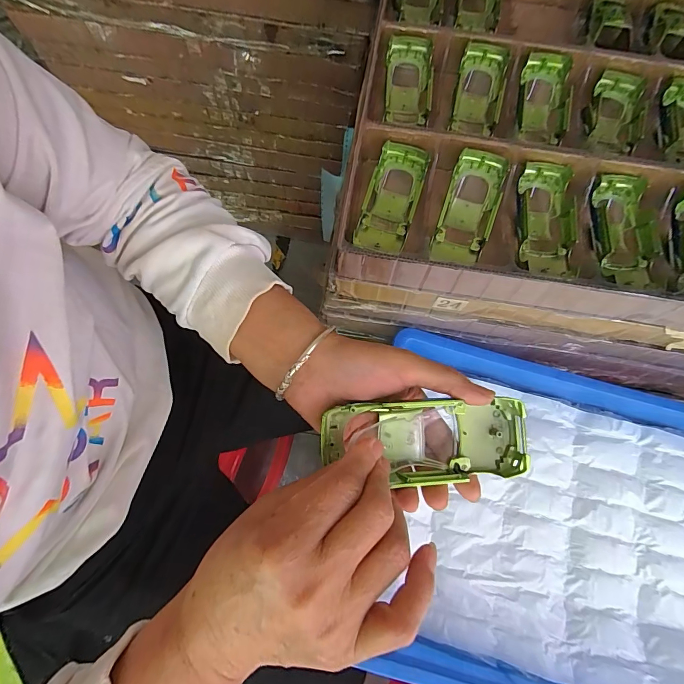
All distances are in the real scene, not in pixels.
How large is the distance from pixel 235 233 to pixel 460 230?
0.250 meters

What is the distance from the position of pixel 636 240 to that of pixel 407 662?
0.505 meters

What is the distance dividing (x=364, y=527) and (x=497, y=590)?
14.64 inches

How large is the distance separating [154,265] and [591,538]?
57.2cm

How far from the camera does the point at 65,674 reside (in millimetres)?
210

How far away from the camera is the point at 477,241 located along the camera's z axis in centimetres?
38.0

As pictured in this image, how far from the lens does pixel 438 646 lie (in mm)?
422

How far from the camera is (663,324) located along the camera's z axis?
378mm

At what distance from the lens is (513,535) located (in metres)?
0.453

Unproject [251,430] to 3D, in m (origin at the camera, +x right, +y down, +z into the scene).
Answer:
(-0.117, 0.114, 0.476)

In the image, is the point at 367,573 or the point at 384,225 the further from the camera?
the point at 384,225

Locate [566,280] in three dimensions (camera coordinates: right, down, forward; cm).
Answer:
(21.1, -5.8, 34.7)

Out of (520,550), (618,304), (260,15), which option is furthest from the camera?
(260,15)

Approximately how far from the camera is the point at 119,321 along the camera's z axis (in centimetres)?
33.0

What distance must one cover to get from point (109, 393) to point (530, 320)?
1.400 feet

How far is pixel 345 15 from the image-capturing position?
57.1 centimetres

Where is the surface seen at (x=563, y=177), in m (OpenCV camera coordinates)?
(0.239, -0.177, 0.398)

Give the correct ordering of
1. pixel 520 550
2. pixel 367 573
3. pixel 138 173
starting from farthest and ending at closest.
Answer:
pixel 520 550 → pixel 138 173 → pixel 367 573

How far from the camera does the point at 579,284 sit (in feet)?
1.126

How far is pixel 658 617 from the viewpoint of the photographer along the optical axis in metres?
0.439

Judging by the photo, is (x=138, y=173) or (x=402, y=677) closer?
(x=138, y=173)

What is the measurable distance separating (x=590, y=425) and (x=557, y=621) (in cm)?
24.2

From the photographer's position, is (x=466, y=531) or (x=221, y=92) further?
(x=221, y=92)
